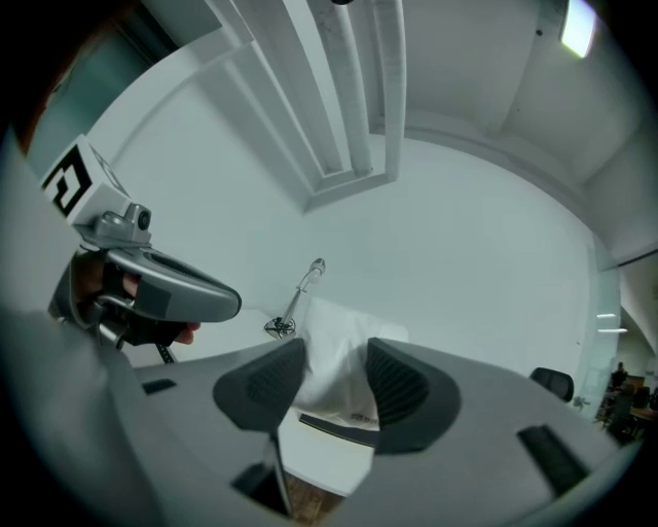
Check whether the distance from the camera to the tissue seen at column 338, row 319 exceeds 27 centimeters. Answer yes or no.
=> No.
What is the distance between the camera and pixel column 438, row 325? Answer in cm. Tell me briefly.
=> Around 64.1 centimeters.
Depth to pixel column 413, row 170, please. Answer in cm. Answer in a sentence.
=> It's roughly 89.7 centimeters from the lens.
is the camera less than 100 centimeters away from pixel column 267, row 318
Answer yes or no.
=> Yes.
Out of pixel column 216, row 155 and pixel column 326, row 295, which one is the farther away? Answer in a sentence.
=> Pixel column 326, row 295 lies farther out.
200 centimeters: is pixel column 375, row 199 farther than that from the camera? Answer yes or no.
=> No.
